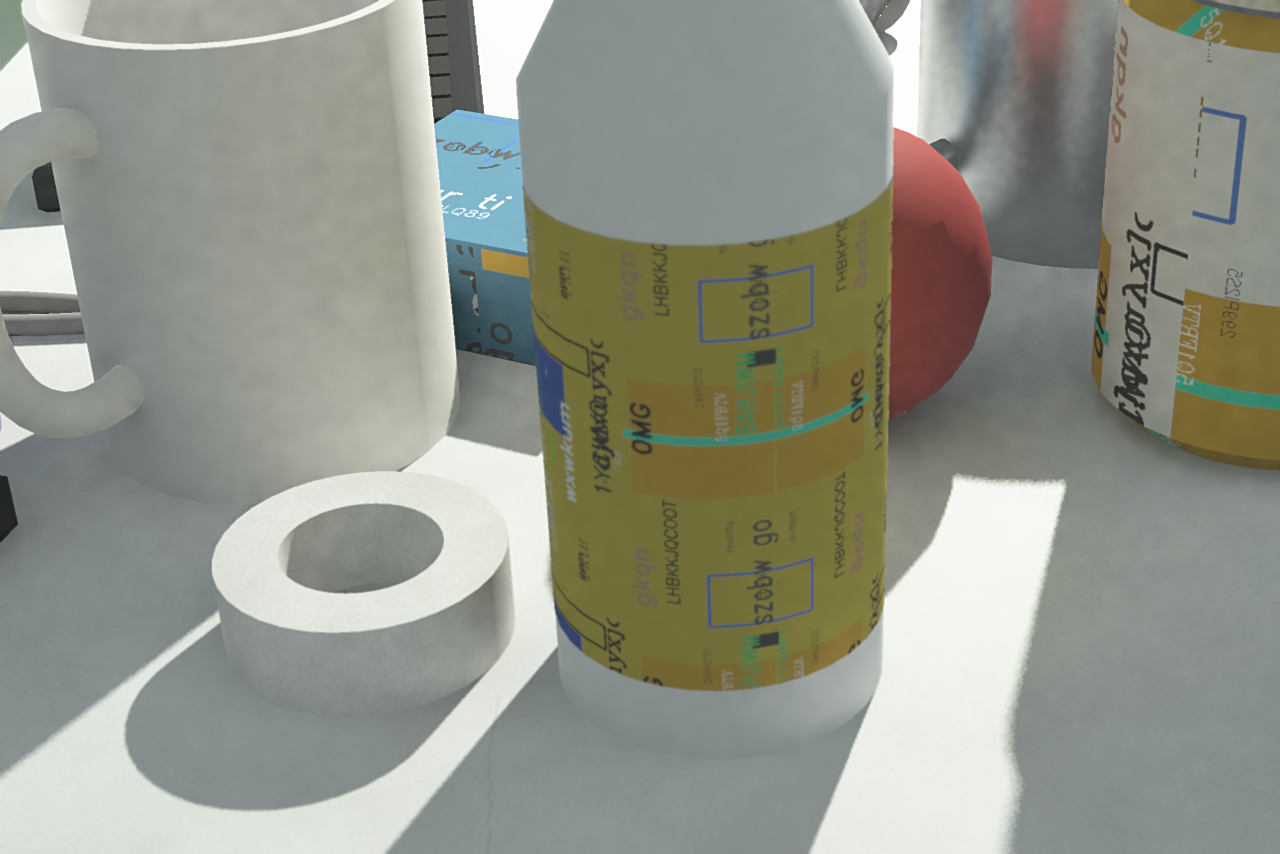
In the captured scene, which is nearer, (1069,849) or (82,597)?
(1069,849)

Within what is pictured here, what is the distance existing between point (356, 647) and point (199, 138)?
10.8 cm

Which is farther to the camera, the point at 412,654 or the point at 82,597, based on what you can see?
the point at 82,597

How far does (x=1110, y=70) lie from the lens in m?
0.507

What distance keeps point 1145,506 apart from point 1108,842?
0.354 ft

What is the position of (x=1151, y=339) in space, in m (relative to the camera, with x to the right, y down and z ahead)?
(0.109, -0.019, 0.439)

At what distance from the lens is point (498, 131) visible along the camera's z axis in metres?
0.553

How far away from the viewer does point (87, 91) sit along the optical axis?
16.08 inches

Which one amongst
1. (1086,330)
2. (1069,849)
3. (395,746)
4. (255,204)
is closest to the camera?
(1069,849)

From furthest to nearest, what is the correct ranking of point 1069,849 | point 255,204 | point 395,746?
point 255,204
point 395,746
point 1069,849

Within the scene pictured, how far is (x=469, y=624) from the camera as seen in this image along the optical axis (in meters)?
0.383

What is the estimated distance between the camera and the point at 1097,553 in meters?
0.417

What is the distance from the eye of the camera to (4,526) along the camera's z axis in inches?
17.28

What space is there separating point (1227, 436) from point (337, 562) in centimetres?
18.8

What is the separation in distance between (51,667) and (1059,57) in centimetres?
27.9

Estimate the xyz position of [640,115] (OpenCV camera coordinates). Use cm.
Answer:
(0.0, -4.7, 31.0)

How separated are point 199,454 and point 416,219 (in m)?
0.069

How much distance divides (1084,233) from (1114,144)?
0.092 meters

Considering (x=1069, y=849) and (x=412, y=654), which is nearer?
(x=1069, y=849)

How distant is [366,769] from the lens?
0.367m

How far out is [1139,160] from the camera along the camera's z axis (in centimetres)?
42.7

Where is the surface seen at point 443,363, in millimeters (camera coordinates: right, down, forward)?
(-44, -14, 465)

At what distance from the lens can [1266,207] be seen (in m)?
0.409
